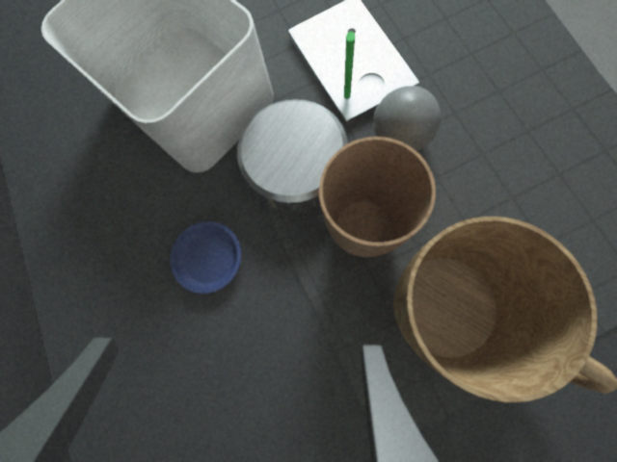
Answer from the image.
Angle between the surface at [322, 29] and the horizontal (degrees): 0°
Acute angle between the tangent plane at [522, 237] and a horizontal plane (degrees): 89°
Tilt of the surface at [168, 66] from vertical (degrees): 90°
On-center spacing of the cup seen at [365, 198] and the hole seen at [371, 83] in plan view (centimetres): 13cm
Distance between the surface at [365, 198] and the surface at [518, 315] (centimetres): 13cm
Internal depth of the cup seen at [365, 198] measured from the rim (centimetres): 9cm
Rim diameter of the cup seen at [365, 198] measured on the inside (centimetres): 6cm
